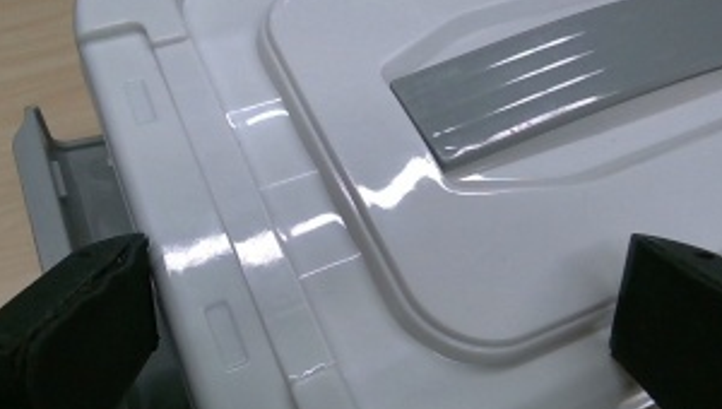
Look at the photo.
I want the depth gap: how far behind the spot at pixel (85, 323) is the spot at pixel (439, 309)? 30 millimetres
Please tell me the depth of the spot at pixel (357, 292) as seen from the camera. 102 millimetres
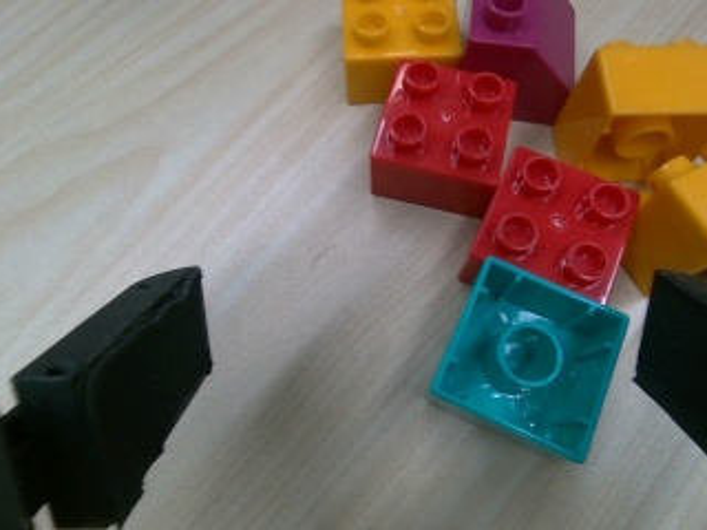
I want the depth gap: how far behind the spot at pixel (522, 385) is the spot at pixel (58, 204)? 42 millimetres
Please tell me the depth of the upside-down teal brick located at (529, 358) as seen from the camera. 103 millimetres
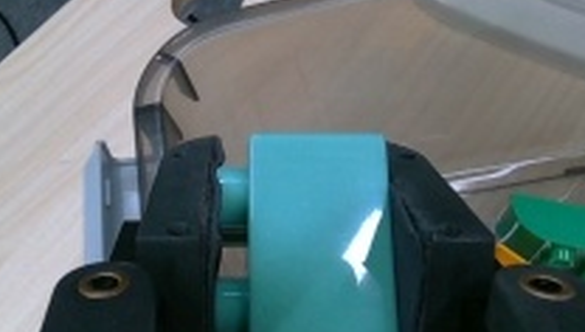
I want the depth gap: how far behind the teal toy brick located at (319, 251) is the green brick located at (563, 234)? 174 millimetres
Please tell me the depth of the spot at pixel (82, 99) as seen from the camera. 372 millimetres
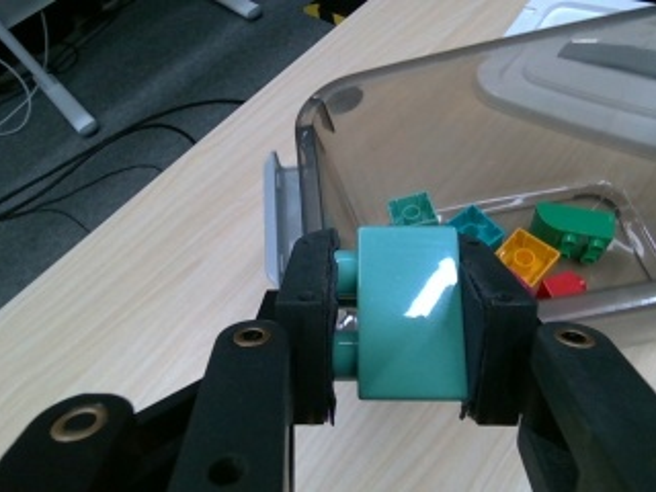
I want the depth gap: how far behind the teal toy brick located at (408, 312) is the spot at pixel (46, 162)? 1456 millimetres
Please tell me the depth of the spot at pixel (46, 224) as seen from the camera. 1385 millimetres
